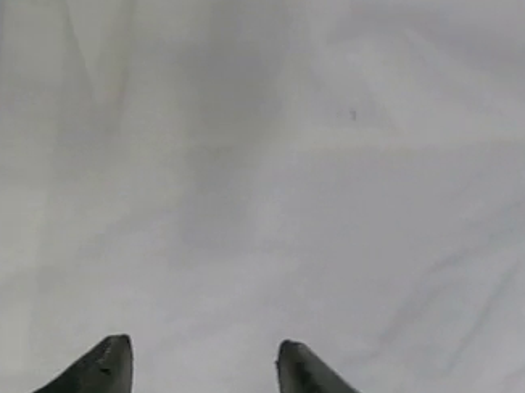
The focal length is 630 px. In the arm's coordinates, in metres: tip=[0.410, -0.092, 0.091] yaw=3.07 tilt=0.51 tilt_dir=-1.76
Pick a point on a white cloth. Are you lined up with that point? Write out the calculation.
White cloth: pixel (398, 128)
Where the gripper would land: (190, 253)
Gap right in the picture ≈ 0.070 m
Gap up in the picture ≈ 0.045 m
Picture right, in the arm's axes = (cos(yaw), sin(yaw)) = (cos(3.07), sin(3.07)) = (-0.997, 0.072)
Picture up, in the arm's axes = (-sin(yaw), cos(yaw)) = (-0.072, -0.997)
Move = gap right * picture right + gap up * picture up = 0.070 * (-0.997, 0.072) + 0.045 * (-0.072, -0.997) = (-0.073, -0.040) m
Goal = tip + move = (0.410, -0.092) + (-0.073, -0.040) = (0.337, -0.132) m
Length of the move = sqrt((-0.073)^2 + (-0.040)^2) = 0.083 m
Lined up (within 0.02 m)? 0.083 >= 0.02, so no
